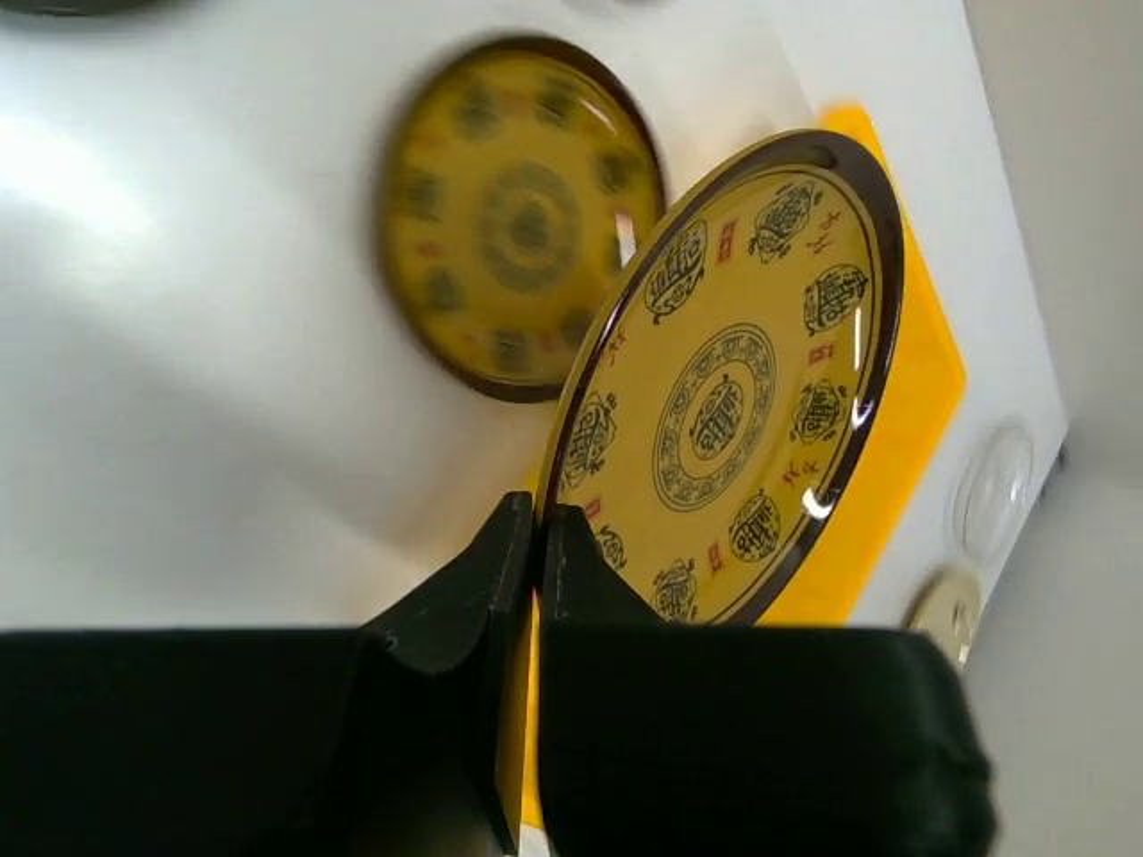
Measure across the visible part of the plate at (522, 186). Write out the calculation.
True size: about 14.1 cm
Opposite edges: (427, 346), (592, 59)
Size in pixels = sqrt((592 - 427)^2 + (346 - 59)^2) = 331 px
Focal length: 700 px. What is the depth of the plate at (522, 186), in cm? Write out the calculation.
Depth = focal length * true size / size in pixels = 700 * 14.1 / 331 = 29.8 cm
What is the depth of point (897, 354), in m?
0.495
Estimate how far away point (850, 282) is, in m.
0.200
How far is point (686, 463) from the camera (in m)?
0.189
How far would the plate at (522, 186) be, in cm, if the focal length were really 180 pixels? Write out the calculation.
Depth = focal length * true size / size in pixels = 180 * 14.1 / 331 = 7.7 cm
